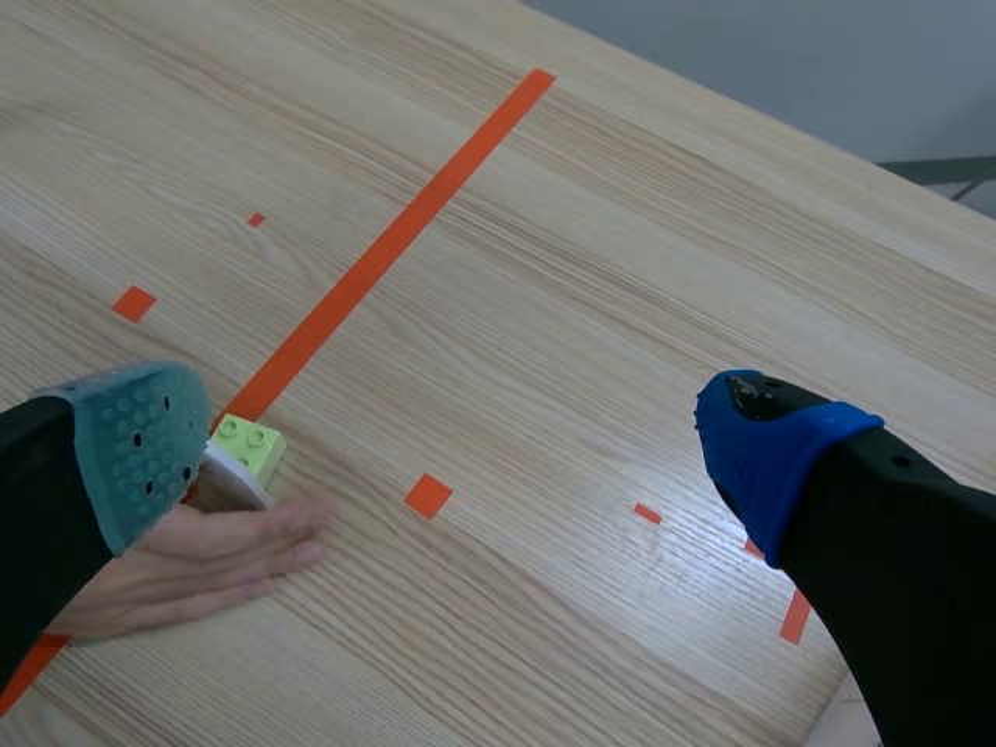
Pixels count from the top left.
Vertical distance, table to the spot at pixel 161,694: 0.0 cm
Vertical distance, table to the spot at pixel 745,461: 24.4 cm
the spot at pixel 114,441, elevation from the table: 24.5 cm
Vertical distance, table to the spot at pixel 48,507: 25.0 cm
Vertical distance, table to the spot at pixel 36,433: 25.6 cm
